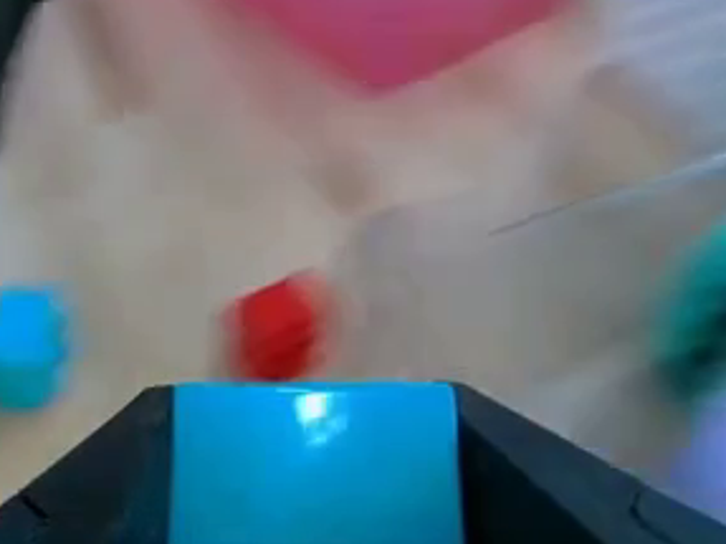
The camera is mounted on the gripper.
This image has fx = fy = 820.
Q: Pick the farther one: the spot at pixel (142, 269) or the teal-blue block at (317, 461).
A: the spot at pixel (142, 269)
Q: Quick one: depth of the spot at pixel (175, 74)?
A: ~0.421 meters
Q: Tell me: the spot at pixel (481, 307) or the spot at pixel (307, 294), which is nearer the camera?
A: the spot at pixel (307, 294)
